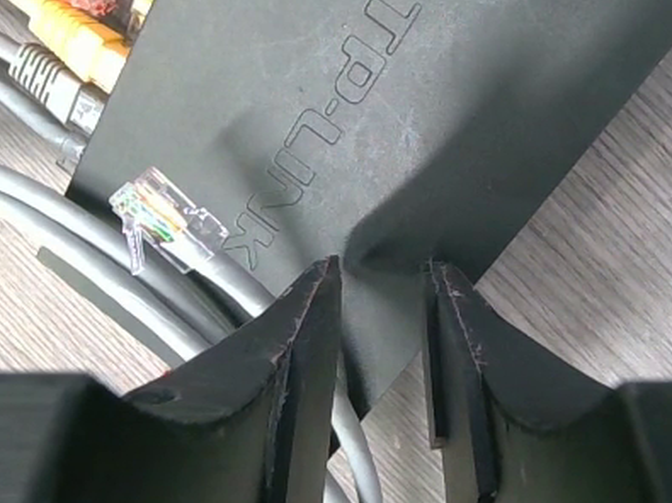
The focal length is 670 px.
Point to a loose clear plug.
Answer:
[164,214]

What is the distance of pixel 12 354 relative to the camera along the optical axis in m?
0.25

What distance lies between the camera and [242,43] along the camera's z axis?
0.491ft

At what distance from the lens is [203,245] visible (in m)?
0.16

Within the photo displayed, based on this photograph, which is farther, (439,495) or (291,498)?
(439,495)

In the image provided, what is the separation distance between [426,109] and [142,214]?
70 mm

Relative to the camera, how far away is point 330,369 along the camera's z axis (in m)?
0.14

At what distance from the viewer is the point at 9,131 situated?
0.710 ft

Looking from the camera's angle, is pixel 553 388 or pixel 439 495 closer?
pixel 553 388

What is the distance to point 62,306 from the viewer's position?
23.3 centimetres

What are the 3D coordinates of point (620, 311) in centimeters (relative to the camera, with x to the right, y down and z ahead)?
(7.2, 1.5, 16.5)

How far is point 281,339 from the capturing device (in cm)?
10.0

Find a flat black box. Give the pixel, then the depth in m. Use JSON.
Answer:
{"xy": [409, 14], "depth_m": 0.134}

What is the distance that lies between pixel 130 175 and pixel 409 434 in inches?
4.24

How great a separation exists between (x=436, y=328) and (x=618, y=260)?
5.9cm

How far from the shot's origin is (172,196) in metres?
0.16

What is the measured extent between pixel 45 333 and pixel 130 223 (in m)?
0.10

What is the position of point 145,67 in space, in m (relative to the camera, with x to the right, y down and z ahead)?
(-0.045, -0.044, 0.161)

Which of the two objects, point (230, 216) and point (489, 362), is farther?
point (230, 216)
